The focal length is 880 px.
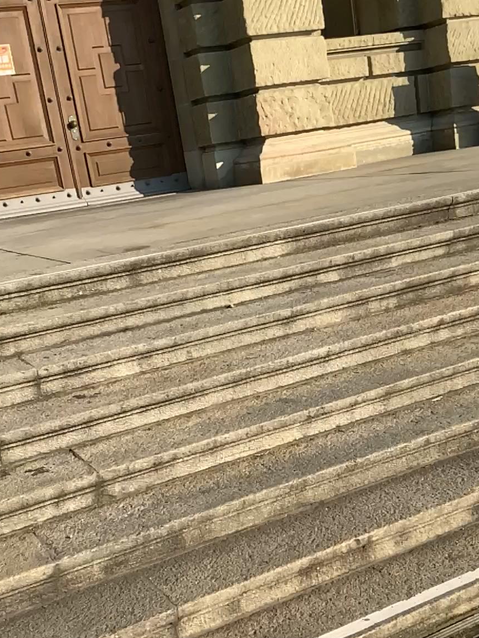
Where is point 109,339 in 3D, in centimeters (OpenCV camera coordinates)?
(-57, 9, 391)

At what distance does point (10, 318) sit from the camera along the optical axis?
13.3 feet

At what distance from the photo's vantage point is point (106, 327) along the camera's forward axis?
4.00 m

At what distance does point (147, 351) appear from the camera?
3870 mm

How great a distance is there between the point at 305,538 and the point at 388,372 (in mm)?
1129

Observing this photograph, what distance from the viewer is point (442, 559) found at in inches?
117

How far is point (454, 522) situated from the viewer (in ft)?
10.2

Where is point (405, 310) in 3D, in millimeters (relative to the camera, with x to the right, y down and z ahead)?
(810, -42, 4306)

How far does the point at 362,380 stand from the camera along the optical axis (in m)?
3.83

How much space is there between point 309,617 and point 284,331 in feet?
5.30

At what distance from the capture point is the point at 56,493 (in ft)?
10.2

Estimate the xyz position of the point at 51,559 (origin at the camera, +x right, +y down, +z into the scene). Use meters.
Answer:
(-0.61, 0.79, 2.85)

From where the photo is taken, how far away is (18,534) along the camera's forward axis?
294 centimetres

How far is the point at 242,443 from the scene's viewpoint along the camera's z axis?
3406 millimetres
